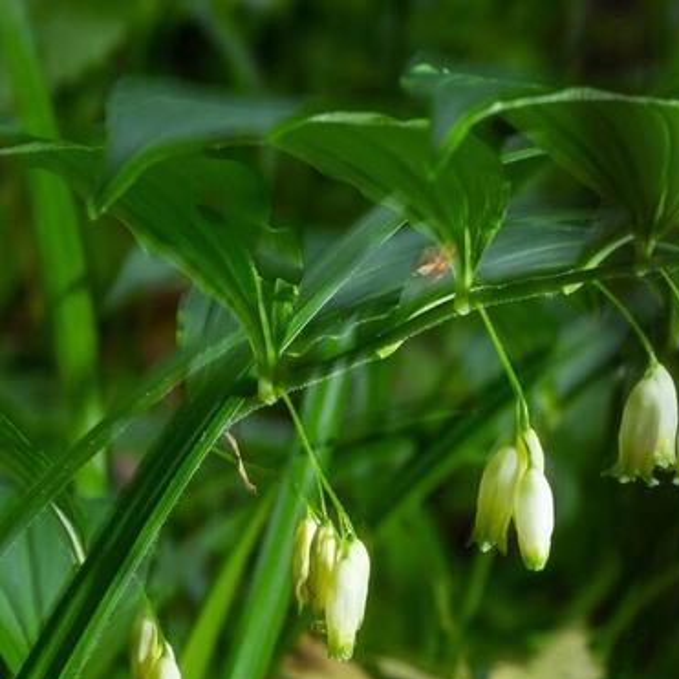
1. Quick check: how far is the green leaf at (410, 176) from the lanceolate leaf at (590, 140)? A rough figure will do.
28 millimeters
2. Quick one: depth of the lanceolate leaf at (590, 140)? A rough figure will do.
359 millimeters
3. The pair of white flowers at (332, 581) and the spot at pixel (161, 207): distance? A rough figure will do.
71 millimeters
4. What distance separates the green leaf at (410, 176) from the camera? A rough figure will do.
358 millimeters
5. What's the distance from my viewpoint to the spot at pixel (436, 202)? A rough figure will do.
359 millimeters
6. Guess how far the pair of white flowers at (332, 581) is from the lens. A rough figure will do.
397 millimeters
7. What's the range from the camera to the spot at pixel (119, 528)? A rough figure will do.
376 millimeters
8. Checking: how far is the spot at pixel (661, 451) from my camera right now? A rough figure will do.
409 millimeters
